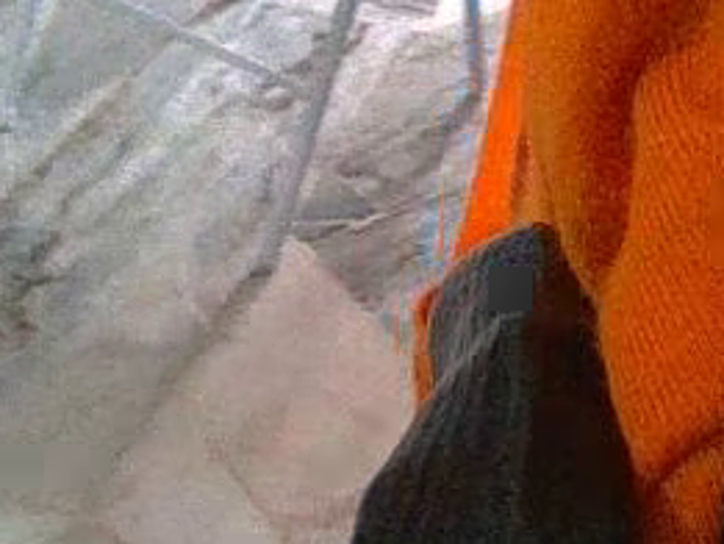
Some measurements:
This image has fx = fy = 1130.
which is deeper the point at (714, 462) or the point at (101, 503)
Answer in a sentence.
For the point at (714, 462) versus the point at (101, 503), the deeper object is the point at (101, 503).
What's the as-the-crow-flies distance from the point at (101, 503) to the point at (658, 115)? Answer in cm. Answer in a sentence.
The distance separating the point at (101, 503) and the point at (658, 115) is roughly 100.7 cm.
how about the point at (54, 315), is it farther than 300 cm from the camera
No.
